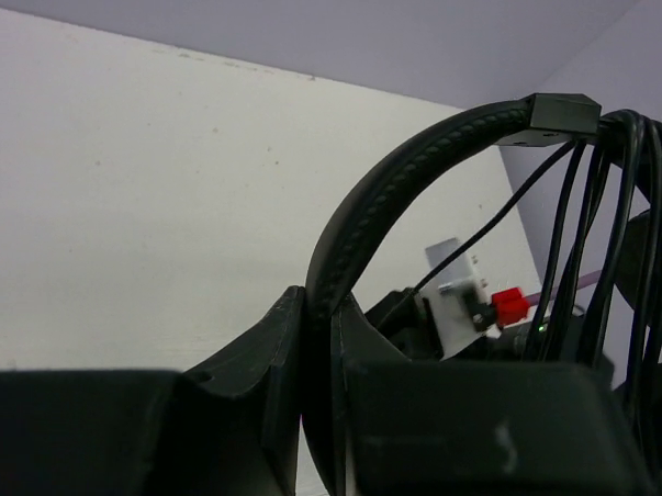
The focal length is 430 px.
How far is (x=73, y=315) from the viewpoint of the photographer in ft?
1.665

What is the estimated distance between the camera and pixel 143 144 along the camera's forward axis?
628mm

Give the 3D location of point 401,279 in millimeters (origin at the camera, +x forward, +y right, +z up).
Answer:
(719, 118, -53)

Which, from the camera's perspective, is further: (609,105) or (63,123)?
(609,105)

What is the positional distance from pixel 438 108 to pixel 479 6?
0.785 ft

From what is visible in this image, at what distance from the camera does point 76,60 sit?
0.636 meters

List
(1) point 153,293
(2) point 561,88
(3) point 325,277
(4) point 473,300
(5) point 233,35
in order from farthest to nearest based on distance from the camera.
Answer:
(2) point 561,88, (5) point 233,35, (1) point 153,293, (4) point 473,300, (3) point 325,277

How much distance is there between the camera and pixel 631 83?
29.89 inches

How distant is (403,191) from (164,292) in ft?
1.669

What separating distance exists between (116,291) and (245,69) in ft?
1.476

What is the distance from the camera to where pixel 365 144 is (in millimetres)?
808

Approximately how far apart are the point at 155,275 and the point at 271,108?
0.361m

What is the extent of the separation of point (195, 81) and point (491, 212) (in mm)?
612

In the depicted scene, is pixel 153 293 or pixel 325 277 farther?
pixel 153 293

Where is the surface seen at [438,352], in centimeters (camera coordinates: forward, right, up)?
(29.6, 7.5, -7.3)

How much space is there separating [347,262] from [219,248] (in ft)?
1.719

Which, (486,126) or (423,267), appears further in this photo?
(423,267)

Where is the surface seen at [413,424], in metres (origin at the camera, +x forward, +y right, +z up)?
(0.032, 0.006, -0.013)

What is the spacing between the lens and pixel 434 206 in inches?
32.11

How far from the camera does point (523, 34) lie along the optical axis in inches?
31.42

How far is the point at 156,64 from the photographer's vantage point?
69.1cm

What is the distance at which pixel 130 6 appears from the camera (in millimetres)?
648

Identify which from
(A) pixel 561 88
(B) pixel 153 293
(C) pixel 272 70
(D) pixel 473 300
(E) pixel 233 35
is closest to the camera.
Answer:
(D) pixel 473 300
